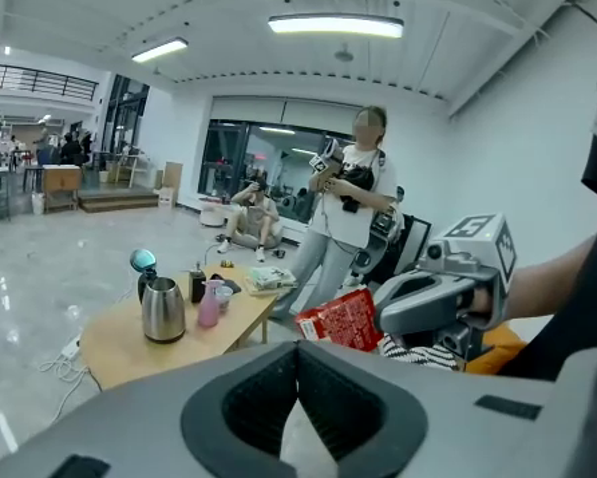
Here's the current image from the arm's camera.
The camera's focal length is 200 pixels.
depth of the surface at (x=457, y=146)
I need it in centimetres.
roughly 228.2 centimetres
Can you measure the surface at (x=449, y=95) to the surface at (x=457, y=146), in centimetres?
roughly 81.9 centimetres
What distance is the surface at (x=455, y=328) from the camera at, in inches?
roughly 6.4 inches
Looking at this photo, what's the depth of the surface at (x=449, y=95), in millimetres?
roughly 2222 millimetres
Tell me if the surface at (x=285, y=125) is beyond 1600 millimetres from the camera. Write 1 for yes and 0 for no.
1
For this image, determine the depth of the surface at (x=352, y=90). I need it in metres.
roughly 2.858 metres
